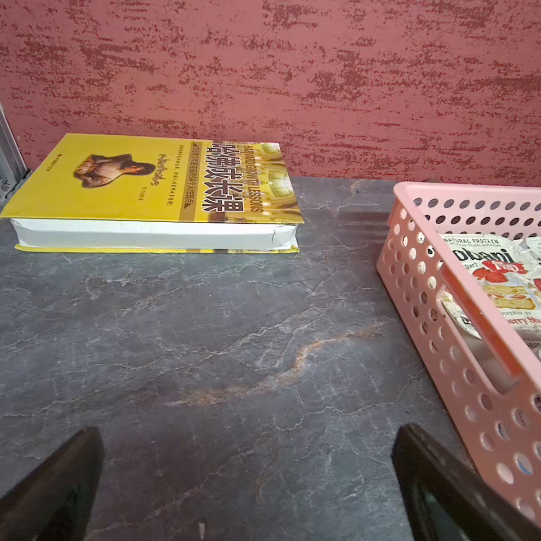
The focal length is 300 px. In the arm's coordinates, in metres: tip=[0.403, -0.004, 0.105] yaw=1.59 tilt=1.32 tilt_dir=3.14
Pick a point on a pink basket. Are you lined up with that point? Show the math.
Pink basket: at (535, 447)
Where the gripper would land if lowered straight down: (234, 518)
Offset right in the picture ≈ 0.138 m
Offset up in the picture ≈ 0.015 m
Picture right, in the arm's axes = (cos(yaw), sin(yaw)) = (cos(1.59), sin(1.59)) = (-0.019, 1.000)
Picture up, in the arm's axes = (-sin(yaw), cos(yaw)) = (-1.000, -0.019)
Move = offset right * picture right + offset up * picture up = 0.138 * (-0.019, 1.000) + 0.015 * (-1.000, -0.019) = (-0.018, 0.138) m
Target = tip + move = (0.403, -0.004) + (-0.018, 0.138) = (0.385, 0.134) m
Length of the move = sqrt((-0.018)^2 + 0.138^2) = 0.139 m
Lined up (within 0.02 m)? 0.139 >= 0.02, so no
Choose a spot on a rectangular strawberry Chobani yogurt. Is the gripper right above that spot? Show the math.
Rectangular strawberry Chobani yogurt: at (538, 307)
Where the gripper would land if lowered straight down: (234, 518)
Offset right in the picture ≈ 0.214 m
Offset up in the picture ≈ 0.107 m
Picture right, in the arm's axes = (cos(yaw), sin(yaw)) = (cos(1.59), sin(1.59)) = (-0.019, 1.000)
Picture up, in the arm's axes = (-sin(yaw), cos(yaw)) = (-1.000, -0.019)
Move = offset right * picture right + offset up * picture up = 0.214 * (-0.019, 1.000) + 0.107 * (-1.000, -0.019) = (-0.111, 0.212) m
Target = tip + move = (0.403, -0.004) + (-0.111, 0.212) = (0.292, 0.208) m
Length of the move = sqrt((-0.111)^2 + 0.212^2) = 0.239 m
Lined up (within 0.02 m)? 0.239 >= 0.02, so no
